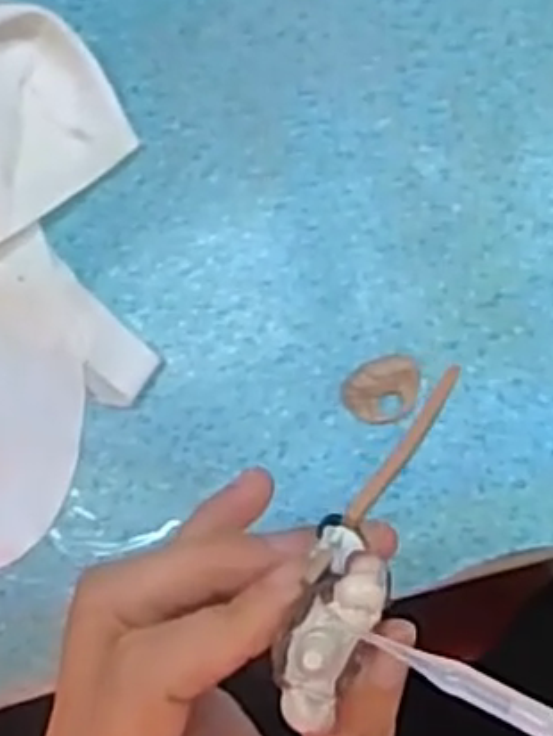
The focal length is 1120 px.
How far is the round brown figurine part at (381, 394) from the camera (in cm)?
35.0
